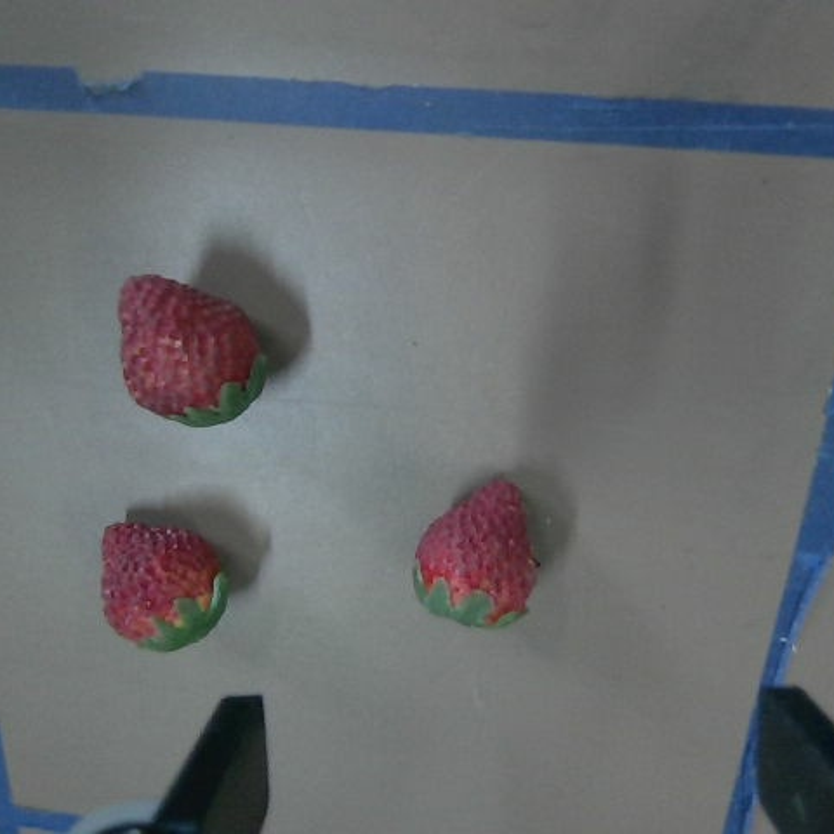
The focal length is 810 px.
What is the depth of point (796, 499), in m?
0.201
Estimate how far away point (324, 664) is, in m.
0.238
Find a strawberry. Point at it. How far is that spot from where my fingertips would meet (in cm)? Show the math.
Where the fingertips would meet: pixel (506, 709), depth ≈ 16.0 cm
Strawberry: pixel (193, 364), depth ≈ 17.9 cm
Ahead = object depth − fingertip depth = 17.9 − 16.0 = 1.9 cm
Right of the fingertips ≈ -6.8 cm
Down from the fingertips ≈ -7.0 cm
Straight-line distance = √(ahead² + right² + down²) = √(1.9² + (-6.8)² + (-7.0)²) = 9.9 cm
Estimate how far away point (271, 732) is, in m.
0.250
